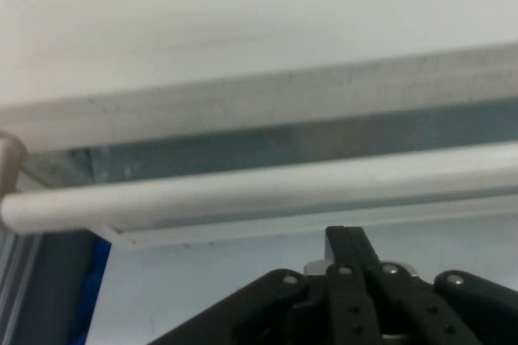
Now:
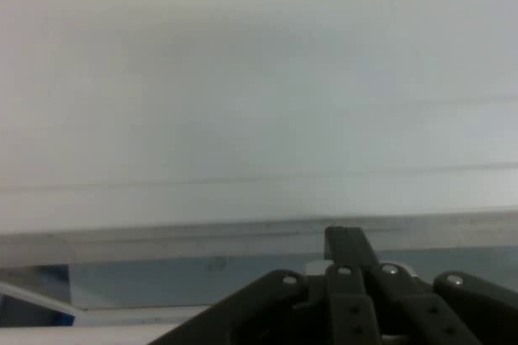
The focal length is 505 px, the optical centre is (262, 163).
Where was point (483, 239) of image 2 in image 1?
[490, 83]
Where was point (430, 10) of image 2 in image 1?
out of view
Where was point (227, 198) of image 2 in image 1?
[249, 57]
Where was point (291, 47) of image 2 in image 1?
out of view
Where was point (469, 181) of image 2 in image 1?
[475, 23]
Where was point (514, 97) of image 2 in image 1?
out of view
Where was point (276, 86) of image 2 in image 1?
out of view
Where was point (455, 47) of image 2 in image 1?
out of view
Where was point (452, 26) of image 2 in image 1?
out of view
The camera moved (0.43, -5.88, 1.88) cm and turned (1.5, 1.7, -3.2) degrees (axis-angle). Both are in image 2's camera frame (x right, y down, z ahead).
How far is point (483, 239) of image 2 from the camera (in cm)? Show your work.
Same point in image 1: (490, 83)
Lens distortion: small
Corrected for the turn = (490, 83) rotated by (-1.5, -1.7, 3.2) degrees = (475, 110)
Shift in y = 110 - 239 = -129 px
Pixels from centre = 110 - 163 = -53 px
Depth = (focal length · move down - pixels from centre · move ahead) / shift = (505 · (-5.88) - (-53) · 1.88) / (-129) = (-2969.4 - (-99.64)) / (-129) = -2869.76 / (-129) = 22.2 cm
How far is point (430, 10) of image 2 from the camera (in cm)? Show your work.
Same point in image 1: out of view, so can't triangulate
Estimated depth ≈ 24.0 cm
